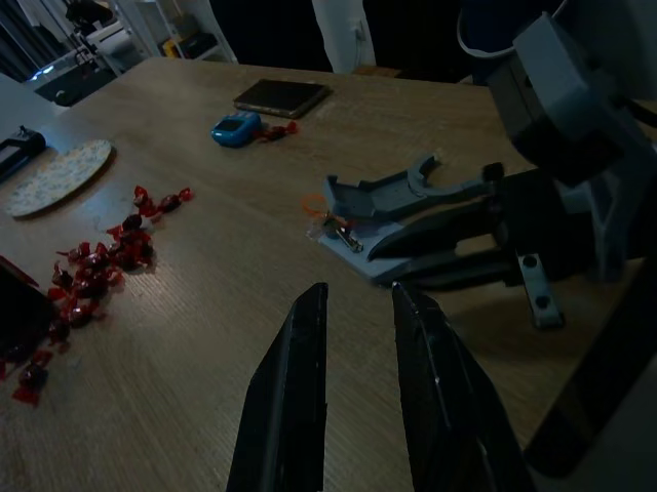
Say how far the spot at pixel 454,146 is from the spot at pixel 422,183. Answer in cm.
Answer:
It comes to 6.6 cm.
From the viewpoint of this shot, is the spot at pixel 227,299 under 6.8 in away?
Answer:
no
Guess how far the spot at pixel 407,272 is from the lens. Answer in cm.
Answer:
I'd say 27.2 cm.
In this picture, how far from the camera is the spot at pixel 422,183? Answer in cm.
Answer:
Approximately 35.8 cm.
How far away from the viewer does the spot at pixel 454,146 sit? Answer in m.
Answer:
Close to 0.391 m.
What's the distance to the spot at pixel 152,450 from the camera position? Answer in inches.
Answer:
Roughly 10.9 in from the viewpoint.
